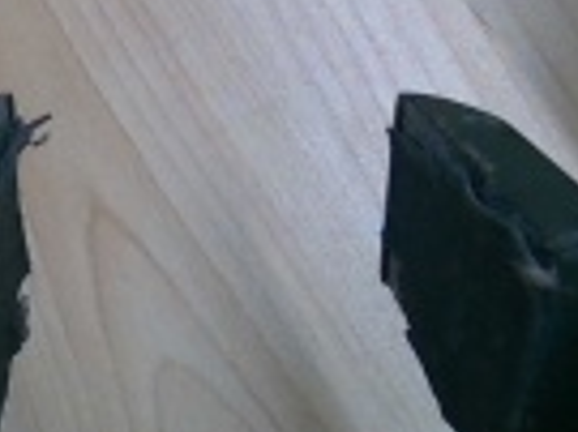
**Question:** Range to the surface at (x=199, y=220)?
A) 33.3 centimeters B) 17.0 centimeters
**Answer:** B

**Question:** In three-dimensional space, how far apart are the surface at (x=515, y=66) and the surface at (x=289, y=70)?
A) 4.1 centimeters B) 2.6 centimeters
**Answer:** A

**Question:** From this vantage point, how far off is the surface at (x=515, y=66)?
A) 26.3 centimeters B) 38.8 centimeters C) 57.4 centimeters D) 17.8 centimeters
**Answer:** D

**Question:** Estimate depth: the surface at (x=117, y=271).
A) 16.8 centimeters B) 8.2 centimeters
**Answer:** A

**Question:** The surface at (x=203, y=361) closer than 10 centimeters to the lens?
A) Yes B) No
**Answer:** B

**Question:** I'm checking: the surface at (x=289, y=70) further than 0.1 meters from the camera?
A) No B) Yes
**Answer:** B

